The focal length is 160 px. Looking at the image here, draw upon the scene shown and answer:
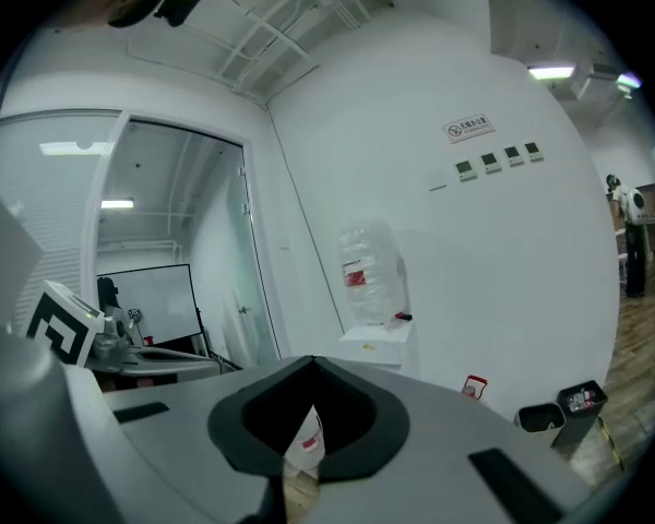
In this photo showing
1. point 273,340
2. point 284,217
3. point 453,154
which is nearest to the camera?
point 453,154

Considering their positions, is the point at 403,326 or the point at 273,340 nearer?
the point at 403,326

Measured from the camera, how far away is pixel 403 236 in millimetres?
790

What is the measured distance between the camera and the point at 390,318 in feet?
2.15

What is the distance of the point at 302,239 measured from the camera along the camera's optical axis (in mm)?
1152

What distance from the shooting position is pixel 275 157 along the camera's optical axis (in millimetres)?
1260

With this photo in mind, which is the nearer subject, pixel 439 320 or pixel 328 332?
pixel 439 320

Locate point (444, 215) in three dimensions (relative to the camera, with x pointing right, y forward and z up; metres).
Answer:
(0.542, 0.669, 0.218)

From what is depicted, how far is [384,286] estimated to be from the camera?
653mm

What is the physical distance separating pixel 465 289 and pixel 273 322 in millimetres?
1095

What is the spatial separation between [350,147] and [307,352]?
1.41m

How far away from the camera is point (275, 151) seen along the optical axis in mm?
1257

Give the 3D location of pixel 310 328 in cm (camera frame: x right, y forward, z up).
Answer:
(-12.5, 118.2, -49.9)

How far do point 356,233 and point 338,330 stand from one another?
0.68m

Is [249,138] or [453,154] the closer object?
[453,154]

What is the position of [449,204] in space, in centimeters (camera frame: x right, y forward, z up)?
(56.0, 65.1, 26.7)

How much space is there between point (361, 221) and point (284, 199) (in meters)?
0.79

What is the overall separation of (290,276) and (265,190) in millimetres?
687

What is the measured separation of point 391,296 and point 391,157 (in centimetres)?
70.9

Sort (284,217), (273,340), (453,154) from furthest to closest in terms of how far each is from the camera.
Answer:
(284,217)
(273,340)
(453,154)

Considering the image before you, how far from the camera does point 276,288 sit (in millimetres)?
1073

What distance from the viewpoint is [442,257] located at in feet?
2.26

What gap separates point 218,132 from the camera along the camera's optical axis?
94.1cm
